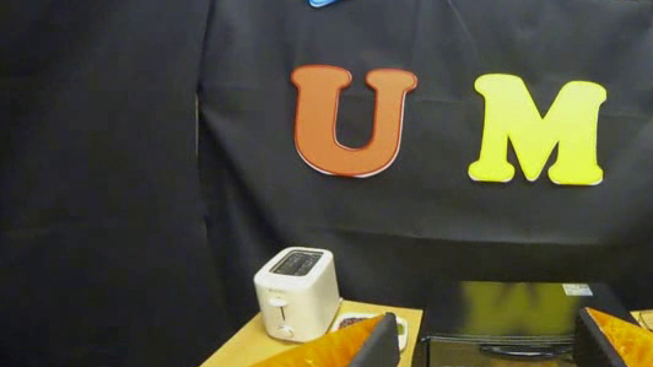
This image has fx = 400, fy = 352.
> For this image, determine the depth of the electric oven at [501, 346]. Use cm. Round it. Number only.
42
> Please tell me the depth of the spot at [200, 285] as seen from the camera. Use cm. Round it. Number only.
98
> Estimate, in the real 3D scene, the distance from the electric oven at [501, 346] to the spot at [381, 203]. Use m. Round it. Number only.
0.54
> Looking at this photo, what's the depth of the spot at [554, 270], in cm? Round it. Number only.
80
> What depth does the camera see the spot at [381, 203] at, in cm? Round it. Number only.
91
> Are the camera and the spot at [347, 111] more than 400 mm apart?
yes
